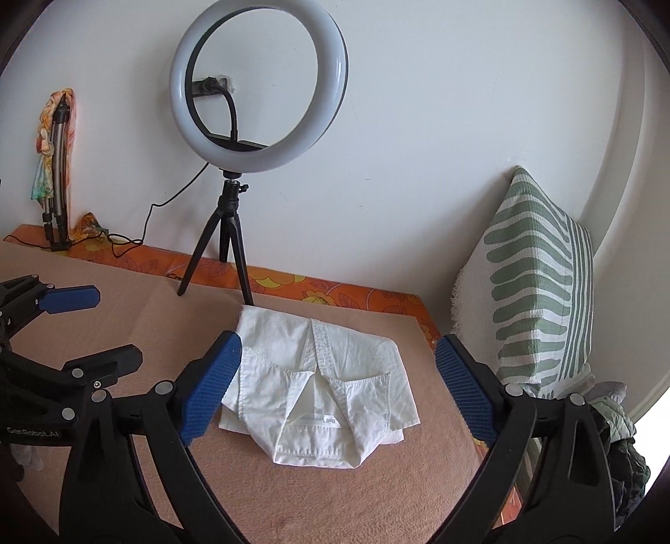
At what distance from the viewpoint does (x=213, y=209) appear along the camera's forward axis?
40.8 cm

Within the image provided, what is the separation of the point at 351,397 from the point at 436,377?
0.725 ft

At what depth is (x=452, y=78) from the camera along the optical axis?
1.130ft

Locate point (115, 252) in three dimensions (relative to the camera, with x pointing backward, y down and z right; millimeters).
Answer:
(-395, -35, -459)

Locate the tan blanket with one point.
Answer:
[335, 494]

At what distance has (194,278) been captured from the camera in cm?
43.8

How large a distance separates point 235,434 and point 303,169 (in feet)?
1.37

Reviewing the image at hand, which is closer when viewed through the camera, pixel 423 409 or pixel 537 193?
pixel 423 409

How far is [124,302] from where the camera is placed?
1.072 ft

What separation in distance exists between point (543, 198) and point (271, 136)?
63.7 centimetres

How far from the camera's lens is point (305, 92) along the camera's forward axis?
0.33 metres

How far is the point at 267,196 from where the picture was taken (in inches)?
17.39

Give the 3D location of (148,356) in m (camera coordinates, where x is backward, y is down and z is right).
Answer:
(-0.282, 0.122, -0.264)

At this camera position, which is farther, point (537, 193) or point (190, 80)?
point (537, 193)

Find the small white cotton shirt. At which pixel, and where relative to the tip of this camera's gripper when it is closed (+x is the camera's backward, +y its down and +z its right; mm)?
[318,389], offset (-183, 120, -23)

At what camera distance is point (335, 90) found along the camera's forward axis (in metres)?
0.22

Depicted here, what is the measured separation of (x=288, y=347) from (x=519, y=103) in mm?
666

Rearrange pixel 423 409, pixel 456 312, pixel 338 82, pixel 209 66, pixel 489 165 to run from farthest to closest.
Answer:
pixel 456 312
pixel 489 165
pixel 423 409
pixel 209 66
pixel 338 82

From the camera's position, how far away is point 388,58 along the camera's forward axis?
31.9cm
